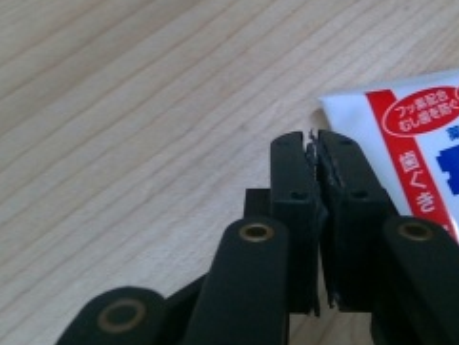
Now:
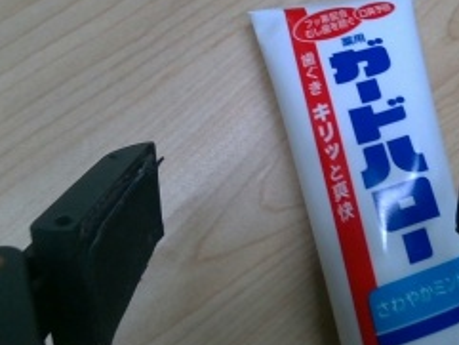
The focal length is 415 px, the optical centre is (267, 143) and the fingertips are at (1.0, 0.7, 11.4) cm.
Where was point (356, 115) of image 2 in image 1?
out of view
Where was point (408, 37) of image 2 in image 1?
out of view
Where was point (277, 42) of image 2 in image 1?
[363, 137]
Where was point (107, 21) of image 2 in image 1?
[145, 116]
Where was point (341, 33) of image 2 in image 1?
[445, 122]
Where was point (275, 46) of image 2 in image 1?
[361, 141]
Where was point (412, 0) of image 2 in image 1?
out of view
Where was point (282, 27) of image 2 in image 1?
[367, 117]
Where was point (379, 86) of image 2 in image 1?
out of view
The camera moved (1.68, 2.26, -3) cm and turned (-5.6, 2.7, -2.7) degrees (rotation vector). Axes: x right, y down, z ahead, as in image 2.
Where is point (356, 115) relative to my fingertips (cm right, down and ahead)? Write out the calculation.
In image 1: out of view, so can't triangulate
Depth ≈ 12.4 cm
Right of the camera = (x - centre x) * depth / focal length = (356 - 267) * 12.4 / 415 = 2.7 cm
Down from the camera = (y - centre y) * depth / focal length = (115 - 143) * 12.4 / 415 = -0.8 cm
Offset = (right, down, depth) - fingertips = (2.7, -0.8, 12.4) - (1.0, 0.7, 11.4) = (1.7, -1.5, 1.0) cm
Is that point where the fingertips would close? maybe
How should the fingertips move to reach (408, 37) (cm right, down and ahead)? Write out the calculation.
In image 1: out of view, so can't triangulate
Depth ≈ 13.9 cm
Right of the camera = (x - centre x) * depth / focal length = (408 - 267) * 13.9 / 415 = 4.7 cm
Down from the camera = (y - centre y) * depth / focal length = (37 - 143) * 13.9 / 415 = -3.6 cm
Offset = (right, down, depth) - fingertips = (4.7, -3.6, 13.9) - (1.0, 0.7, 11.4) = (3.7, -4.3, 2.5) cm
Is that point where the fingertips would close? no
